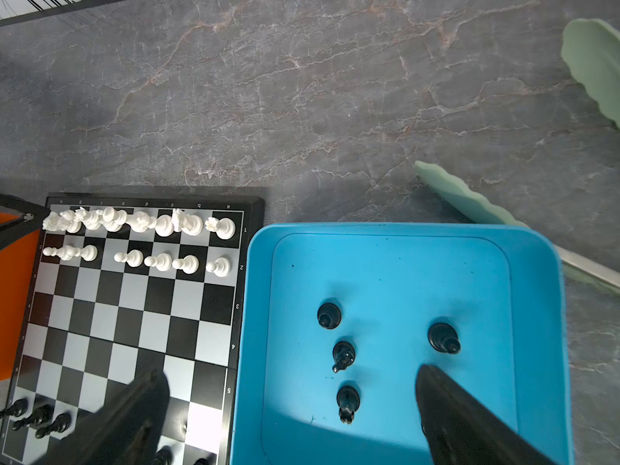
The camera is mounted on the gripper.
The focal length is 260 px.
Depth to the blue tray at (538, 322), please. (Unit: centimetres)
~16.2 cm.
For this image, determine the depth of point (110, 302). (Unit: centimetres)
~24.9 cm.
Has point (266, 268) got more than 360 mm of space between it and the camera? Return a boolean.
False
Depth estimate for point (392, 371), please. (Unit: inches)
~8.0 in.
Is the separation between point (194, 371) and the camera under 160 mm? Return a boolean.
False
